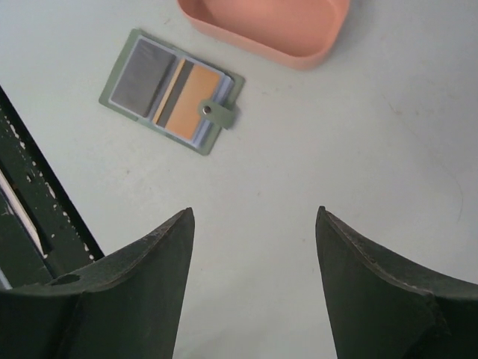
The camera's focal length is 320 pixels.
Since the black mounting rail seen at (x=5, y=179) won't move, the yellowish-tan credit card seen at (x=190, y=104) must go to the left in the image to meet it.
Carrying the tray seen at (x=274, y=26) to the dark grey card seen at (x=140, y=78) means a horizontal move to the left in the frame.
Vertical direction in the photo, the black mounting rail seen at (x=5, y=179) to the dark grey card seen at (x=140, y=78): up.
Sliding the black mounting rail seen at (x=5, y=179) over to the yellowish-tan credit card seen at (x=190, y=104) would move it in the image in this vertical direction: up.
